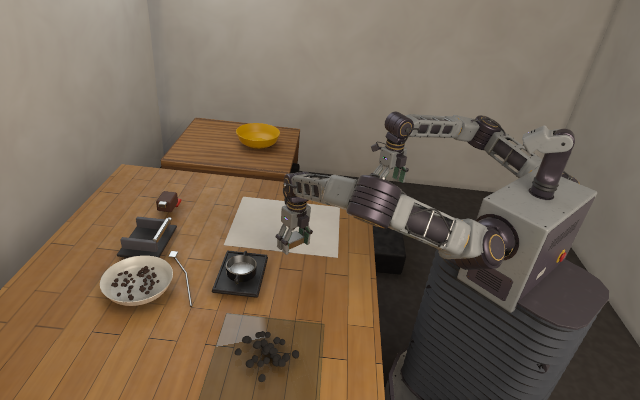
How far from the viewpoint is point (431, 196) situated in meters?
3.524

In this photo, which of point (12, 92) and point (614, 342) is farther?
point (614, 342)

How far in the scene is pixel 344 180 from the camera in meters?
1.052

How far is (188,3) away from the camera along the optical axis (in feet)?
9.981

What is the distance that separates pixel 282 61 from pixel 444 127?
6.432ft

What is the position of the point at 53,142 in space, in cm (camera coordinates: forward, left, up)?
(211.2, 128.1, 27.6)

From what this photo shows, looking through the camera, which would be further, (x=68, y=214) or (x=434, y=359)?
(x=68, y=214)

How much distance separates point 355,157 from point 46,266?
8.272 ft

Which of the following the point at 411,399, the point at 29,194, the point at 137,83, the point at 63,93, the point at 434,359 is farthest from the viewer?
the point at 137,83

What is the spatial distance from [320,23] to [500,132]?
1.872 m

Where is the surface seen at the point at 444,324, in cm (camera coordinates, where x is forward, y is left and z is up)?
(147.5, -41.8, -41.8)

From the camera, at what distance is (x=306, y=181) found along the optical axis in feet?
3.956

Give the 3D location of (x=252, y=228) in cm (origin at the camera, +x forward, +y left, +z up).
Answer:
(170.4, 26.2, -11.0)

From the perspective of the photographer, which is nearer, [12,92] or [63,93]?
[12,92]

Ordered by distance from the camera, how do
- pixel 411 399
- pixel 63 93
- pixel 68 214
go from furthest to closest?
pixel 68 214
pixel 63 93
pixel 411 399

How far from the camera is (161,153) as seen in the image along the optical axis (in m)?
3.514

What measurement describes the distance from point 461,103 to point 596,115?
2.904 feet

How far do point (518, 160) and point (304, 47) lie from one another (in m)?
2.038

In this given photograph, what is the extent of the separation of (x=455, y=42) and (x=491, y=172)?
111.2 cm

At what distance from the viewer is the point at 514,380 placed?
1338 mm

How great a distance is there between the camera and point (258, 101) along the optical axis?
11.106 feet

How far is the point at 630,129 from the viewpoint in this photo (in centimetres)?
262.6

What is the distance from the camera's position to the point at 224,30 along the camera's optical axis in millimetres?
3123
